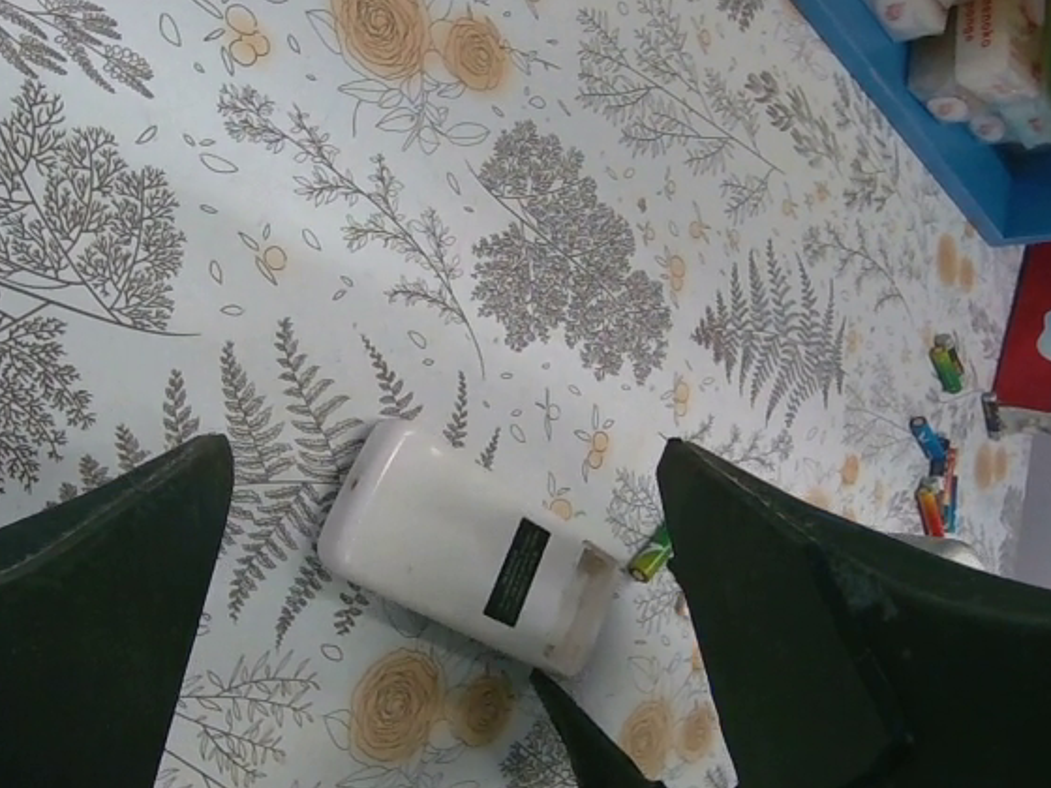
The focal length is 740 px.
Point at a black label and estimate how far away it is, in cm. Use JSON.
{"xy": [524, 558], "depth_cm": 26.8}
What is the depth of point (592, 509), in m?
0.316
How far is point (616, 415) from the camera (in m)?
0.324
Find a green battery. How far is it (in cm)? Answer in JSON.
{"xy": [648, 561], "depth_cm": 32.7}
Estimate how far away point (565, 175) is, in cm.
30.4
